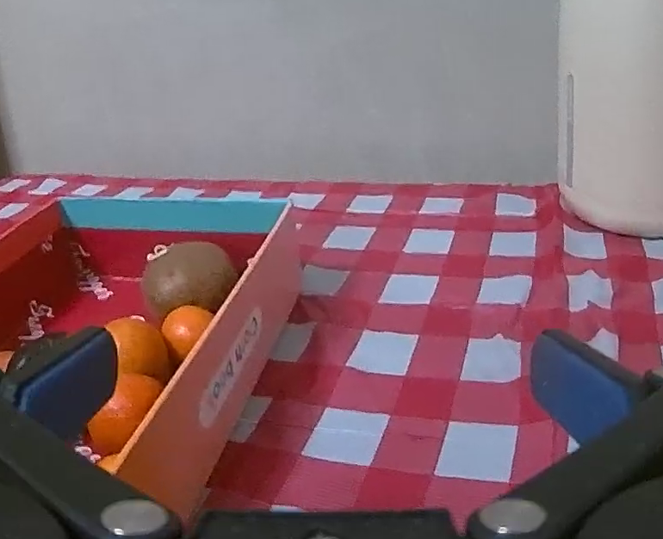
**Question:** Depth comparison between point [56, 313] and point [93, 135]: which is farther?
**Answer:** point [93, 135]

**Question:** Could you estimate how far point [316, 77] is from the camera? Give it in cm. Just the number.
**Answer:** 53.2

**Question:** For this image, determine the depth of point [414, 212]. Give it in cm. Just the number.
**Answer:** 45.6

**Question:** Depth-wise, point [524, 308] or point [528, 246]: which comes first?
**Answer:** point [524, 308]

